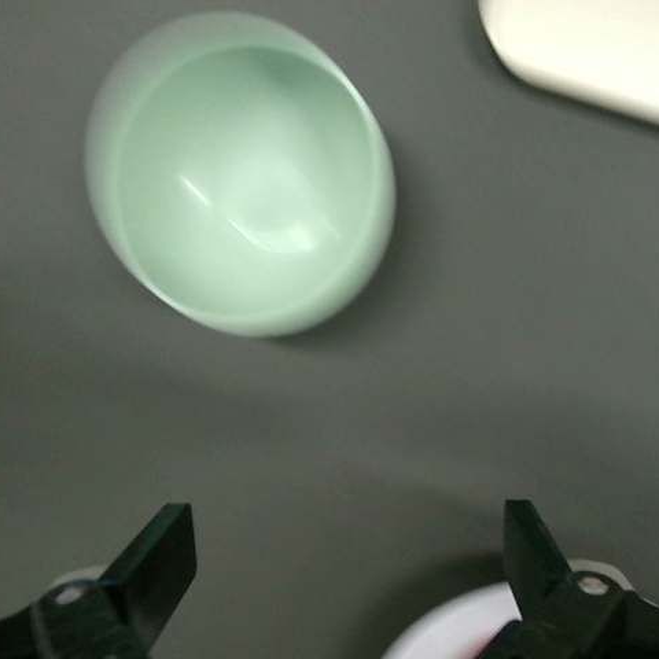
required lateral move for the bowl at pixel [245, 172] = Left
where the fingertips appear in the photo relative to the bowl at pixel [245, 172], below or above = Below
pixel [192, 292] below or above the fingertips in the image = Above
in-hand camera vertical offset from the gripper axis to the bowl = Up by 14.0 cm
